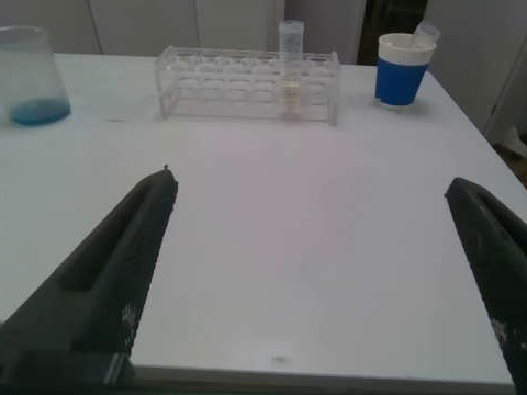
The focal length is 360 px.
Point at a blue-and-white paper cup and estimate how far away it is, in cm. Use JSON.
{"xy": [402, 59], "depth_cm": 47.5}
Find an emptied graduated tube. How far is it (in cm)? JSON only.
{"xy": [290, 26], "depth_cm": 42.8}
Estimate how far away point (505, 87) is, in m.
1.45
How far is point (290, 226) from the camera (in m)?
0.33
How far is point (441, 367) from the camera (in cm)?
23.2
